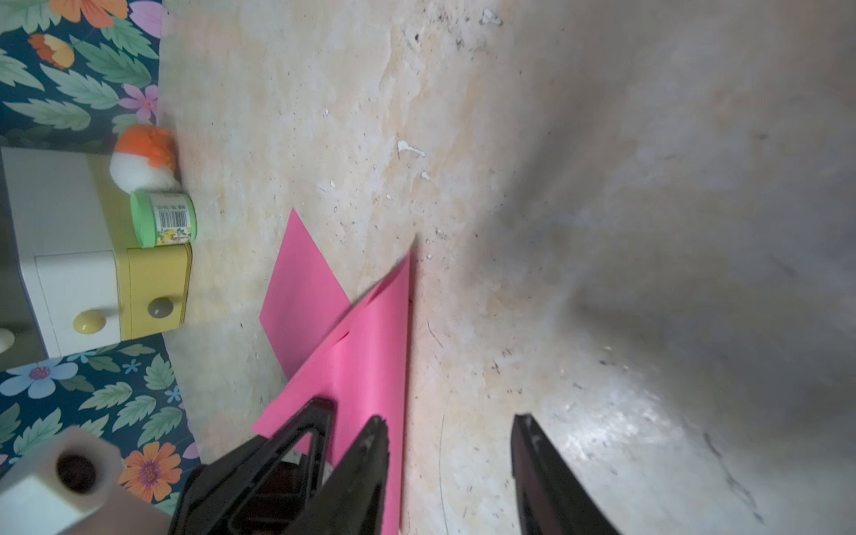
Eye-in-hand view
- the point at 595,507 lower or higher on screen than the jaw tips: lower
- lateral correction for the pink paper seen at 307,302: left
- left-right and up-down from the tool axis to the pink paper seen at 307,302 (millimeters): left by 112, down by 50
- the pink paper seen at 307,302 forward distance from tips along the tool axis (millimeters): 143
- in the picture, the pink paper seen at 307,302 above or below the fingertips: above
